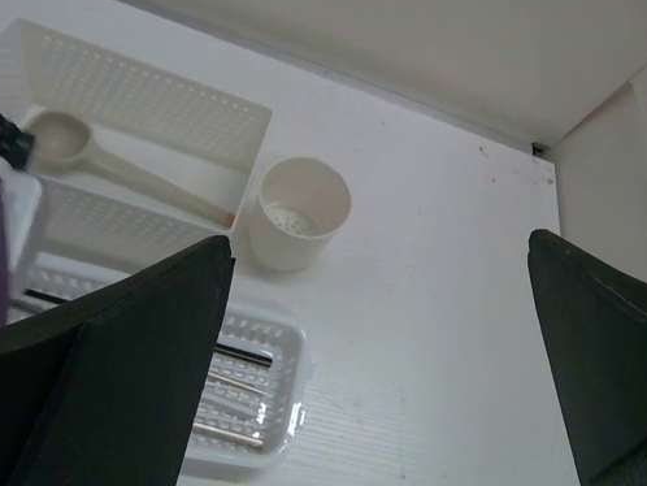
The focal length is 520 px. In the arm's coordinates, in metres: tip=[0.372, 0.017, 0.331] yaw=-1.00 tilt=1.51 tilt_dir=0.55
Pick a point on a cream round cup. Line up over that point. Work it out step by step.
Cream round cup: at (298, 211)
Going straight down, the gripper lands at: (232, 430)
Error right in the picture ≈ 0.027 m
Error up in the picture ≈ 0.190 m
Picture right, in the arm's axes = (cos(yaw), sin(yaw)) = (cos(-1.00), sin(-1.00)) = (0.540, -0.841)
Picture up, in the arm's axes = (-sin(yaw), cos(yaw)) = (0.841, 0.540)
Move = error right · picture right + error up · picture up = 0.027 · (0.540, -0.841) + 0.190 · (0.841, 0.540) = (0.174, 0.080) m
New position = tip + move = (0.372, 0.017) + (0.174, 0.080) = (0.546, 0.097) m
Length of the move = √(0.174² + 0.080²) = 0.192 m
Lined up before moving (within 0.02 m)? 0.192 ≥ 0.02, so no
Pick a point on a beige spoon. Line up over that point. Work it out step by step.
Beige spoon: at (57, 138)
Going straight down, the gripper lands at: (232, 430)
Error right in the picture ≈ -0.180 m
Error up in the picture ≈ 0.204 m
Picture right, in the arm's axes = (cos(yaw), sin(yaw)) = (cos(-1.00), sin(-1.00)) = (0.540, -0.841)
Picture up, in the arm's axes = (-sin(yaw), cos(yaw)) = (0.841, 0.540)
Move = error right · picture right + error up · picture up = -0.180 · (0.540, -0.841) + 0.204 · (0.841, 0.540) = (0.074, 0.262) m
New position = tip + move = (0.372, 0.017) + (0.074, 0.262) = (0.446, 0.279) m
Length of the move = √(0.074² + 0.262²) = 0.272 m
Lined up before moving (within 0.02 m)? 0.272 ≥ 0.02, so no
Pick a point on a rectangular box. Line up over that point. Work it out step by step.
Rectangular box: at (122, 90)
Going straight down, the gripper lands at: (232, 430)
Error right in the picture ≈ -0.140 m
Error up in the picture ≈ 0.236 m
Picture right, in the arm's axes = (cos(yaw), sin(yaw)) = (cos(-1.00), sin(-1.00)) = (0.540, -0.841)
Picture up, in the arm's axes = (-sin(yaw), cos(yaw)) = (0.841, 0.540)
Move = error right · picture right + error up · picture up = -0.140 · (0.540, -0.841) + 0.236 · (0.841, 0.540) = (0.123, 0.245) m
New position = tip + move = (0.372, 0.017) + (0.123, 0.245) = (0.495, 0.262) m
Length of the move = √(0.123² + 0.245²) = 0.274 m
Lined up before moving (within 0.02 m)? 0.274 ≥ 0.02, so no
